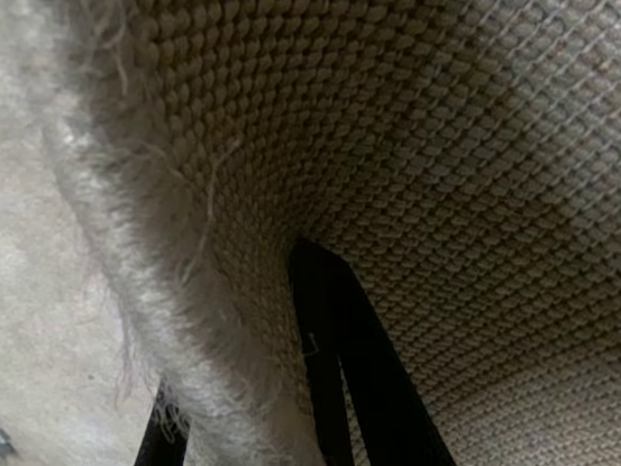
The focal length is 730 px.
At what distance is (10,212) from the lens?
36.5cm

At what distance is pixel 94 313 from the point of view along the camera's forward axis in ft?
1.309

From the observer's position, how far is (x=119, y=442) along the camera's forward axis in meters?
0.506

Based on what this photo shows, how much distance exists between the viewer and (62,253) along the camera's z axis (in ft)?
1.222

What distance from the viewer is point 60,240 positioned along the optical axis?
366 millimetres

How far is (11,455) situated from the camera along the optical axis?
2.018 feet

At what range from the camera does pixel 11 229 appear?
1.235ft

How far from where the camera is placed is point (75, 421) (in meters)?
0.512

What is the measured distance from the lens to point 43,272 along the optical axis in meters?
0.391
